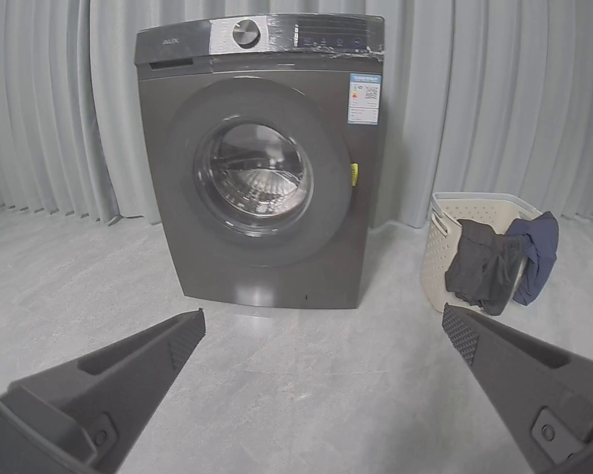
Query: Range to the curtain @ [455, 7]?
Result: 67.5 centimetres
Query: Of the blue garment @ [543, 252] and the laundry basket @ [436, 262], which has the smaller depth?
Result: the blue garment
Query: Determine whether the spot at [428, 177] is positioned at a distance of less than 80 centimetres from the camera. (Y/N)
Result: N
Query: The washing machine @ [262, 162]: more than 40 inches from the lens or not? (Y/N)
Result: N
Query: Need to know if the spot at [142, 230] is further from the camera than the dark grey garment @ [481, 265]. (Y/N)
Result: Y
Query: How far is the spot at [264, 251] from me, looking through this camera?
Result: 71.7 centimetres
